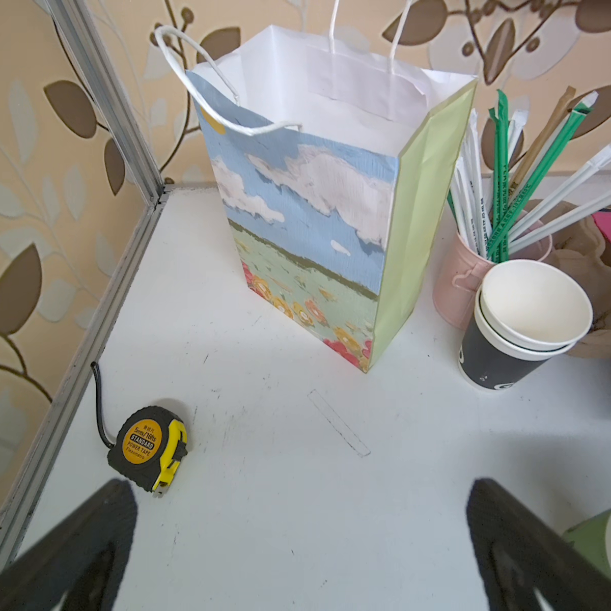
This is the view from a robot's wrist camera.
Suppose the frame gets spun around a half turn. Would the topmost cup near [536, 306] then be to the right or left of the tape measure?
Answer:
left
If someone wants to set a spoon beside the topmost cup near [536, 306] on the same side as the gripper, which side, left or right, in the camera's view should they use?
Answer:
left
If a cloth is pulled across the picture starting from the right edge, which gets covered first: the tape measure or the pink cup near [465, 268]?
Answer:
the pink cup
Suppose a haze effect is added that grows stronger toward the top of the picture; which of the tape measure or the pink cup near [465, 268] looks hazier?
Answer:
the pink cup
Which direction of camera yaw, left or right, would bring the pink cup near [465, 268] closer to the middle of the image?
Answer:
right
